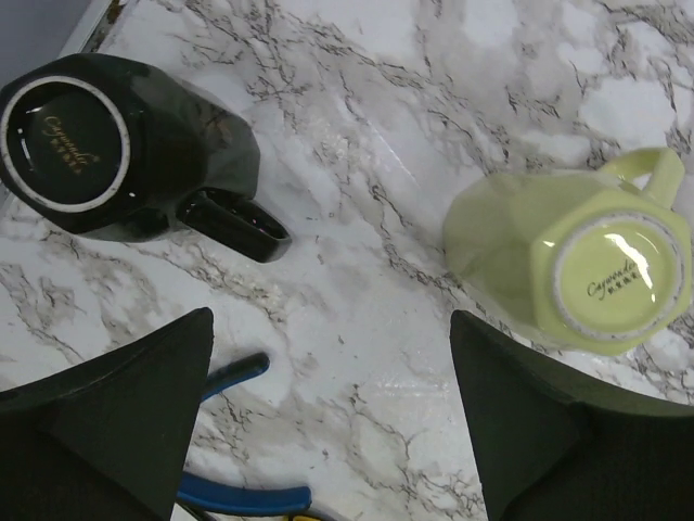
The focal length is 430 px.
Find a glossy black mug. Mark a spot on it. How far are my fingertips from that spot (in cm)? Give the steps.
Where the fingertips would meet: pixel (331, 319), depth ≈ 14.9 cm
Glossy black mug: pixel (119, 154), depth ≈ 14.9 cm
Forward = object depth - fingertip depth = 14.9 - 14.9 = 0.0 cm
Right of the fingertips ≈ -7.5 cm
Down from the fingertips ≈ -5.8 cm
Total distance = √(forward² + right² + down²) = √(0.0² + (-7.5)² + (-5.8)²) = 9.5 cm
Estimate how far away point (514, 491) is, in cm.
9.3
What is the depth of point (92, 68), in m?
0.15
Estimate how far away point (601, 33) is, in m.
0.24
